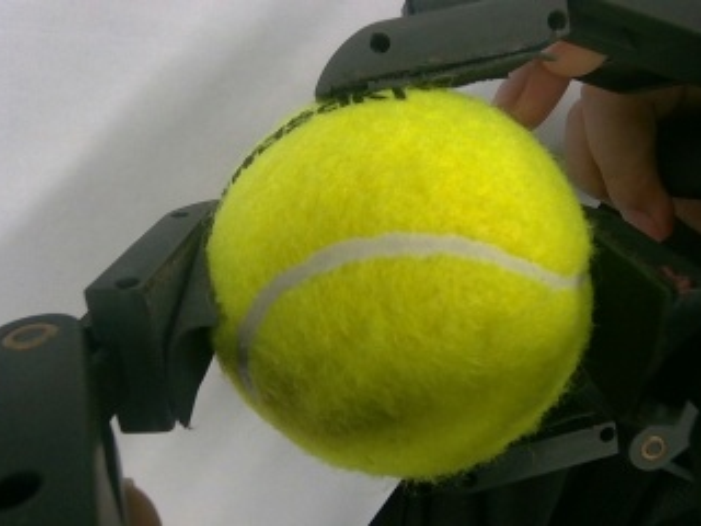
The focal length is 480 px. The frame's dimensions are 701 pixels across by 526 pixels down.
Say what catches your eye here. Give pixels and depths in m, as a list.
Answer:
- ball [395,286]: 0.059 m

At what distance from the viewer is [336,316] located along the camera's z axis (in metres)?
0.061

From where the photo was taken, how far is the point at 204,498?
17.5 cm

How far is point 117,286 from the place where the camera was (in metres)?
0.070

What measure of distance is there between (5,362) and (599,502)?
297mm

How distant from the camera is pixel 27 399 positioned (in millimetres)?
59

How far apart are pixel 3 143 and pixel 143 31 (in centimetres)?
5.3

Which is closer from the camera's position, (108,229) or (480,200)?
(480,200)

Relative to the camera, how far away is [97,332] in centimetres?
7.1

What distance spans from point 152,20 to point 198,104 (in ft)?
0.090

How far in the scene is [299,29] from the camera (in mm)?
163

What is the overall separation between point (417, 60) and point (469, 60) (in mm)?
11

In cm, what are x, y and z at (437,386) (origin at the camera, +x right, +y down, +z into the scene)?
(1.1, 1.6, 6.2)

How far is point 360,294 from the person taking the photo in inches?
2.37

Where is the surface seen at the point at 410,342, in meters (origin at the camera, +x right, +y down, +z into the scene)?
(0.008, 0.010, 0.061)

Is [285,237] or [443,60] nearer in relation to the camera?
[285,237]

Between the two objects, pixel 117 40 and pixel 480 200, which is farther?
pixel 117 40

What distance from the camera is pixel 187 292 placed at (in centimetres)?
8.1
